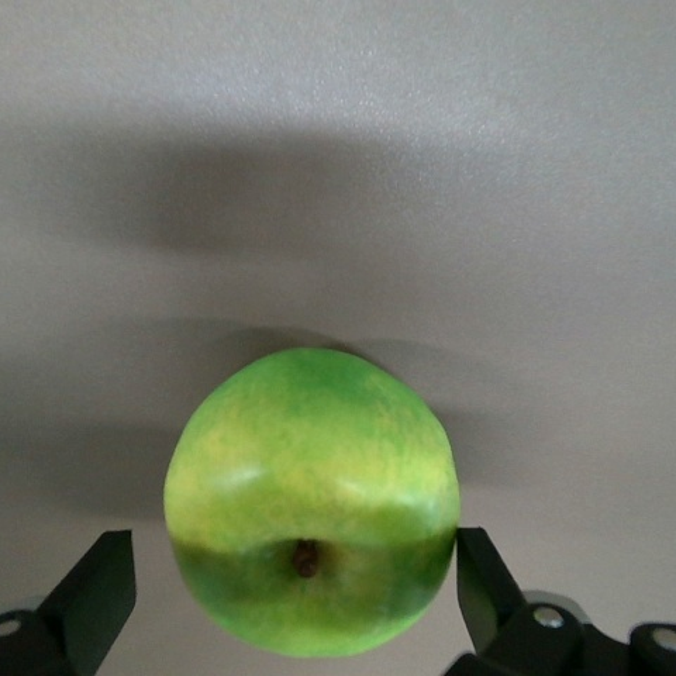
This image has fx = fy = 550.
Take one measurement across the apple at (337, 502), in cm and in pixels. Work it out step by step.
True size ~ 7.7 cm
Endpoints: (164, 502), (458, 502)
Size in the image = 458 - 164 = 294 px
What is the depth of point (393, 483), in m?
0.129
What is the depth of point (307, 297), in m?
0.176
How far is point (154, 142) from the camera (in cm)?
15.9
